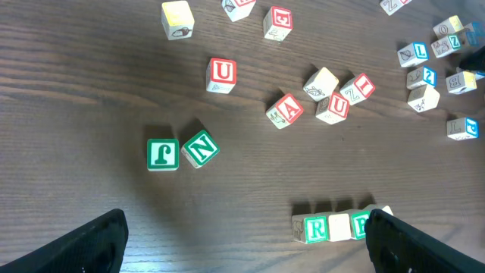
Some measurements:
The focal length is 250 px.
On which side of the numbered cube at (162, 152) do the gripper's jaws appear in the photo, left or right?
Right.

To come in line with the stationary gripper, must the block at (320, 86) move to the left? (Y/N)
Y.

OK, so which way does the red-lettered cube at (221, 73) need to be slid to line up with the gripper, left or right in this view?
Right.

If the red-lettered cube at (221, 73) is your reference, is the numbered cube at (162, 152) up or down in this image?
Down.

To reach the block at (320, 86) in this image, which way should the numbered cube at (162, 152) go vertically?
Up.

